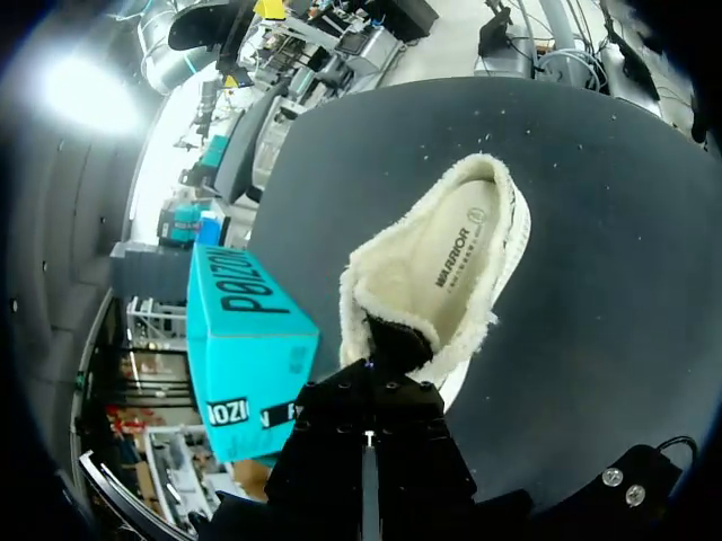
Input: Can you tell if the surface at x=442, y=96 is more than 100 mm away from the camera?
Output: yes
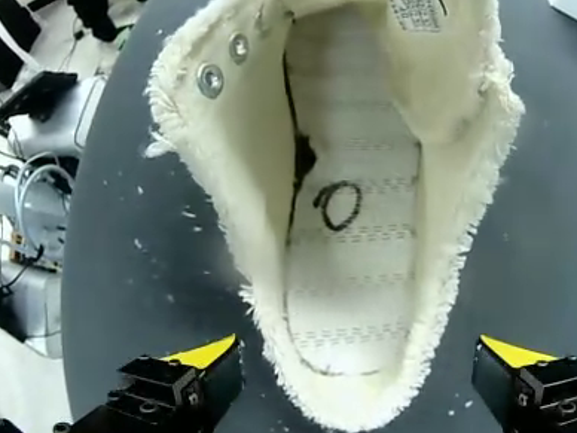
Input: Can you tell if the surface at x=304, y=219 is more than 100 mm away from the camera?
Output: yes
